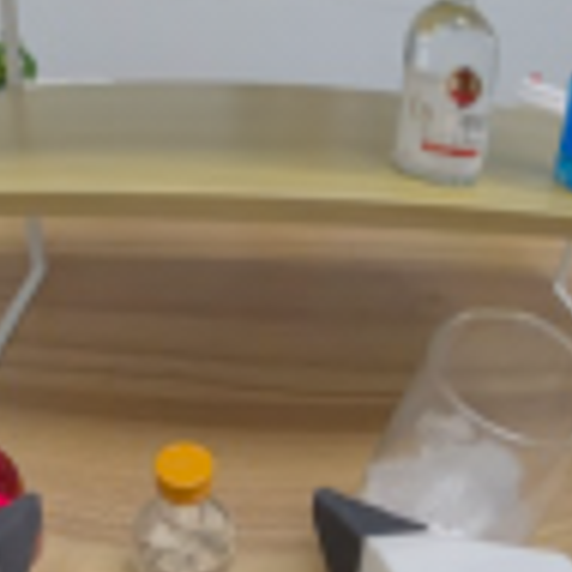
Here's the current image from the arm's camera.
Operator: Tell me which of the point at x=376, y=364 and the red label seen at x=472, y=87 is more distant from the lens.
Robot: point at x=376, y=364
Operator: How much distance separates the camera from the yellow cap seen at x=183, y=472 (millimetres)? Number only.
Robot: 148
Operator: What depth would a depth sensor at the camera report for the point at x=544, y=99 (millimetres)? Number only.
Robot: 602
